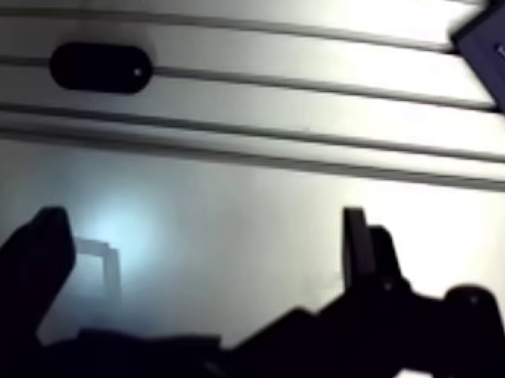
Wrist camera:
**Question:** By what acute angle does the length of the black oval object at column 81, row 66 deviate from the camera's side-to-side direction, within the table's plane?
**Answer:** 2 degrees

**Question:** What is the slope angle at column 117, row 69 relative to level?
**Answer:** 19 degrees

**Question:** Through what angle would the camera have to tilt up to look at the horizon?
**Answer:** 68 degrees

